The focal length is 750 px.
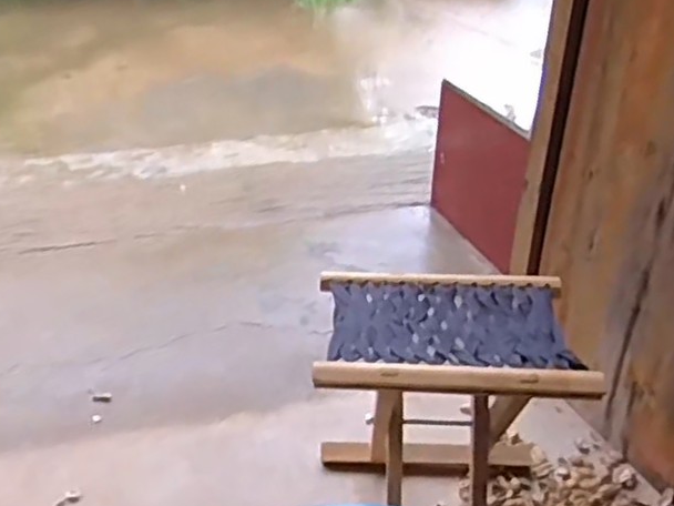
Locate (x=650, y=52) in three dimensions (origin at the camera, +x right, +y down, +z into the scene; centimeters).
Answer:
(42.1, -27.0, 104.3)

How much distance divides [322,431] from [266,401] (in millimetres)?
130

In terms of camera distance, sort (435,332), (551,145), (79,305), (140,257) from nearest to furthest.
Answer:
1. (435,332)
2. (551,145)
3. (79,305)
4. (140,257)

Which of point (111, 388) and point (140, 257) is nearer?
point (111, 388)

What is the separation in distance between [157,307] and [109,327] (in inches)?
4.69

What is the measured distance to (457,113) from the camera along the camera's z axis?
6.086 feet

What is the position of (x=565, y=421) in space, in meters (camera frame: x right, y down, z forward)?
(0.385, 0.284, 1.291)

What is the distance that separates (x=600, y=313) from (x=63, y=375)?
3.059 ft

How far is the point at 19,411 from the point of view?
1.26 m

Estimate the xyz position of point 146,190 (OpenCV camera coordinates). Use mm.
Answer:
(-634, -208, 2485)

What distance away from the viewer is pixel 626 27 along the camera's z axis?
1.08m

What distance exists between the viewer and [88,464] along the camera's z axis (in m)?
1.17

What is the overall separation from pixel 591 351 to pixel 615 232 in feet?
0.71

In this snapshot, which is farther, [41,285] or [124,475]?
[41,285]

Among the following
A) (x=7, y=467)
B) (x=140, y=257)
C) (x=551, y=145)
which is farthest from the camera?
(x=140, y=257)

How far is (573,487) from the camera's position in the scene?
1.15 m

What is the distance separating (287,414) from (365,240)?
2.208 ft

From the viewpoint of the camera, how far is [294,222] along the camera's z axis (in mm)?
1955

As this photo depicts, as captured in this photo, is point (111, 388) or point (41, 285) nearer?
point (111, 388)

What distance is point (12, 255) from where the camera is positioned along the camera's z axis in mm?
1788

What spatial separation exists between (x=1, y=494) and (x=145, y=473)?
213 mm

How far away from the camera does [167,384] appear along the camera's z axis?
4.444ft

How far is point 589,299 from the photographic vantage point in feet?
4.04
